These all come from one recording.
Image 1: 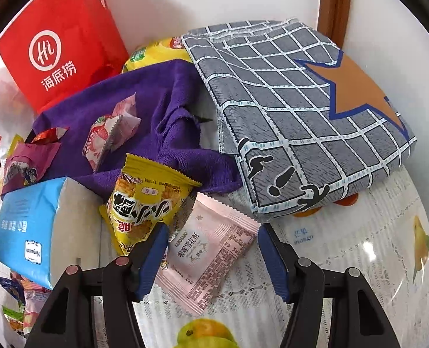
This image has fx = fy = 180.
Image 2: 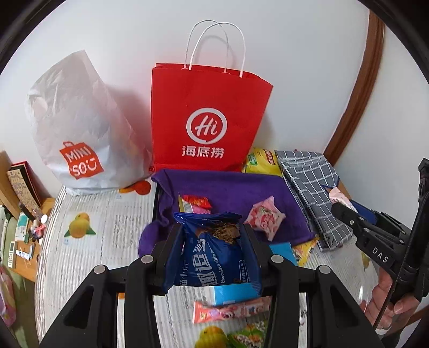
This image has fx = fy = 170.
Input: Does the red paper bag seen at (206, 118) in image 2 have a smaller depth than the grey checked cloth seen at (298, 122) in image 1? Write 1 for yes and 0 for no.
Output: 0
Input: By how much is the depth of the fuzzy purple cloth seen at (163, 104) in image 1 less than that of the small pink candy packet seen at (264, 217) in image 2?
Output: 0.137 m
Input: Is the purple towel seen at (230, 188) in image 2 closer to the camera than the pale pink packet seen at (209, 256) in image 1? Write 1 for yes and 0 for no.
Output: 0
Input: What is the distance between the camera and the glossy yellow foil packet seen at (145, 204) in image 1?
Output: ~0.102 m
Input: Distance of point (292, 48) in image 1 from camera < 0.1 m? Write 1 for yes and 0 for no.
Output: 0
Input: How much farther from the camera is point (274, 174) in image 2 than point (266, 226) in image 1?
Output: 0.346 m
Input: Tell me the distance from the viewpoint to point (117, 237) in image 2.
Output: ~0.276 m
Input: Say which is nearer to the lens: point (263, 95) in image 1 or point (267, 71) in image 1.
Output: point (263, 95) in image 1
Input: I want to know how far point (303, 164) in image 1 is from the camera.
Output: ~0.113 m
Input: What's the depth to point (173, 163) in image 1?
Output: ~0.124 m
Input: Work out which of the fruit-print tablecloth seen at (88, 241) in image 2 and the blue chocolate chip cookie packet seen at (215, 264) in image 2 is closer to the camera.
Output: the blue chocolate chip cookie packet
